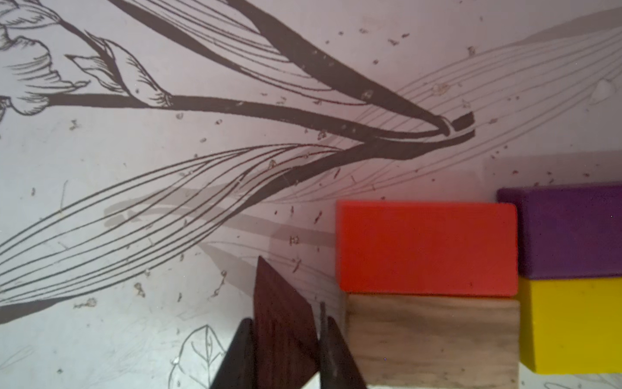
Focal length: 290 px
Operator: Depth of the spot at (57, 195) from the viewer?
Robot: 4.4 in.
Operator: Could you estimate how far the spot at (579, 81) is from the camera?
Robot: 4.8 in.
Operator: Give me the range from the camera to the spot at (338, 240).
Robot: 4.4 in.
Operator: Tell me the distance between the camera and the spot at (297, 320).
Robot: 3.7 in.
Operator: From where this photo was taken, how far away is the spot at (21, 155)?
Robot: 4.3 in.
Operator: What's the distance from my viewpoint to the spot at (590, 144)?
Robot: 4.9 in.
Operator: How far away does the spot at (204, 198) sit from the point where this was shot?
Robot: 4.6 in.
